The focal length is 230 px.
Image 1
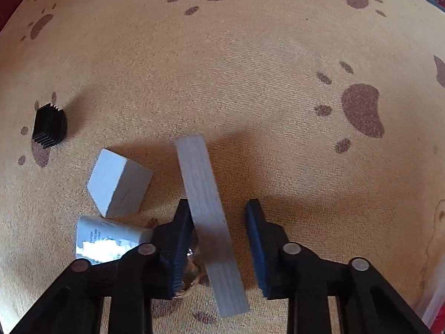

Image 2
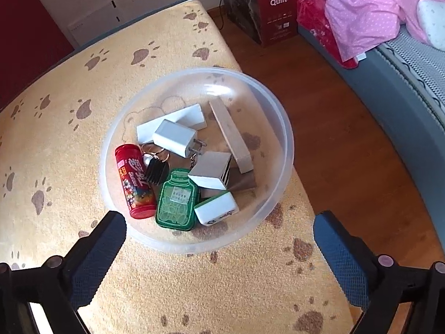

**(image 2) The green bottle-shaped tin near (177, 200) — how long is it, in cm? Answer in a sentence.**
Based on the photo, the length of the green bottle-shaped tin near (177, 200) is estimated at 6.5 cm.

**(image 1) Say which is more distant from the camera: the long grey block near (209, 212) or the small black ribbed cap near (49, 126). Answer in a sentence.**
Between the small black ribbed cap near (49, 126) and the long grey block near (209, 212), the one that lies farther from the camera is the small black ribbed cap.

